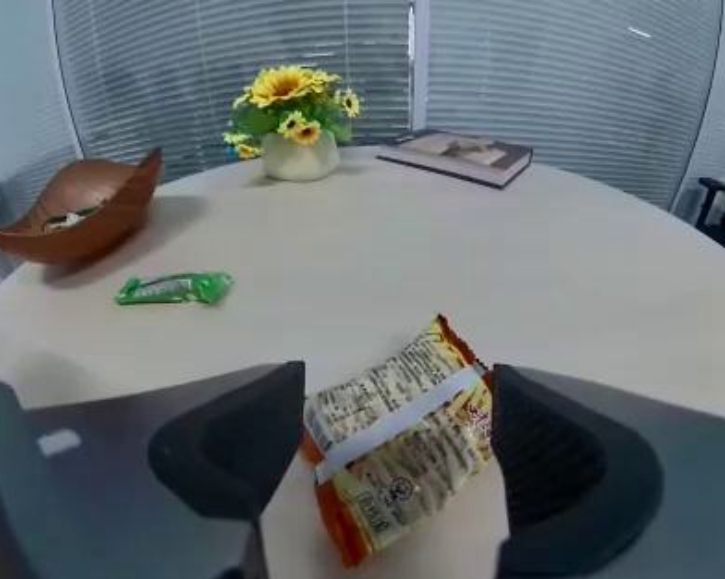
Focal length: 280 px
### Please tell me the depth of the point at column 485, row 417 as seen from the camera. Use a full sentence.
The depth at the point at column 485, row 417 is 12 centimetres.

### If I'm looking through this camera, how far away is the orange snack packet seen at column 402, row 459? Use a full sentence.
The image puts the orange snack packet seen at column 402, row 459 at a depth of 11 centimetres.

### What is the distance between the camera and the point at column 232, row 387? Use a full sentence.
Seen from the camera, the point at column 232, row 387 lies at a depth of 7 centimetres.

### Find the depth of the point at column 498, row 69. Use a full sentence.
The point at column 498, row 69 has a depth from the camera of 48 centimetres.

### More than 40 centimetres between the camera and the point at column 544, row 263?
no

